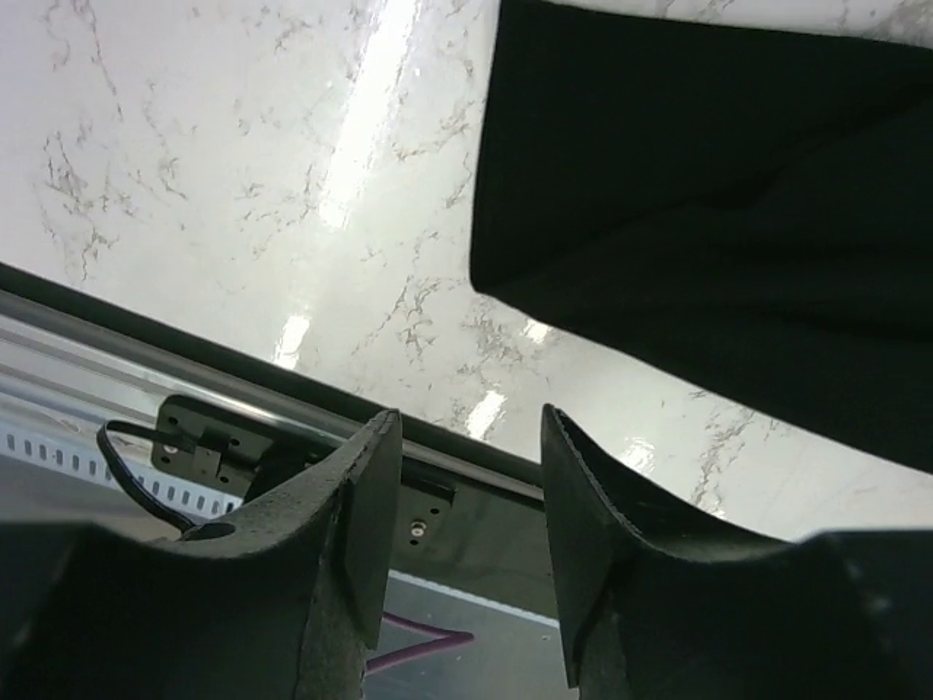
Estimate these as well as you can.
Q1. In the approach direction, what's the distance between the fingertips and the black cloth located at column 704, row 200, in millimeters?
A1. That'd be 136mm.

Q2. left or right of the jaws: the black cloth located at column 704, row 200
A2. Right, as far as I can tell.

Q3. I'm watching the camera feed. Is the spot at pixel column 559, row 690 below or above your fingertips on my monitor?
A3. The spot at pixel column 559, row 690 appears below the fingertips in the photo.

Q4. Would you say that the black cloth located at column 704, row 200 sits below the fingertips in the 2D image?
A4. No.

